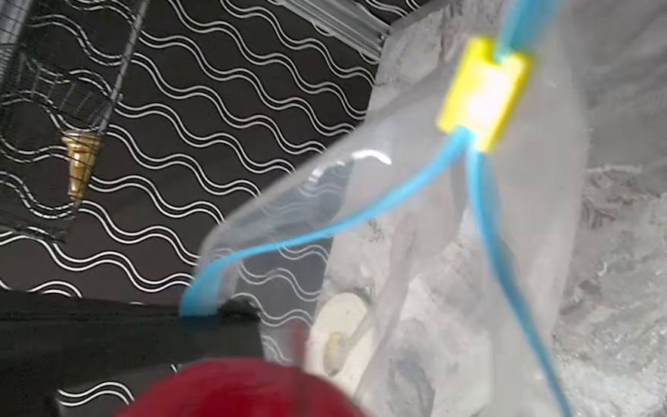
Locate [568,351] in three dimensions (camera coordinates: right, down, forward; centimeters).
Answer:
(14.7, 8.4, 31.9)

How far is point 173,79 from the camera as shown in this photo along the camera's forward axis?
1.933 feet

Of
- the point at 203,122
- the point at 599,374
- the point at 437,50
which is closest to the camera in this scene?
the point at 599,374

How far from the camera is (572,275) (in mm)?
334

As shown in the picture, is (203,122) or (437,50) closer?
(437,50)

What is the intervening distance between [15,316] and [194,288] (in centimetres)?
4.4

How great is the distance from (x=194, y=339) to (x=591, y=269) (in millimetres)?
271

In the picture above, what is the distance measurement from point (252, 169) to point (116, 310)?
501mm

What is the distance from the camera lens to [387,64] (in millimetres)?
628

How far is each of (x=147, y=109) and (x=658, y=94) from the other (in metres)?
0.49

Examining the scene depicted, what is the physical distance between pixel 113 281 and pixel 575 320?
0.45 m

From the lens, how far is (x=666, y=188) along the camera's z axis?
29.9cm

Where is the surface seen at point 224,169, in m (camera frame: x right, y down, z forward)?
(-0.133, -0.044, 0.614)

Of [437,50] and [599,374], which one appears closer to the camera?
[599,374]

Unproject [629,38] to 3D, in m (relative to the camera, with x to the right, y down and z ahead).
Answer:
(0.204, -0.110, 0.353)

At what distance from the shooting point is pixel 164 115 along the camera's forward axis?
581 millimetres

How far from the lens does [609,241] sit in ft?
1.05

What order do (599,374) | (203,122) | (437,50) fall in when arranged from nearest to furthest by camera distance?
(599,374)
(437,50)
(203,122)

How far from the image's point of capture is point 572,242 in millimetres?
337

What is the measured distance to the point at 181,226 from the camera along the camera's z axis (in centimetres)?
58.4

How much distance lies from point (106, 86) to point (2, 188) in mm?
143

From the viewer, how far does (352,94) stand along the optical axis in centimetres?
71.3
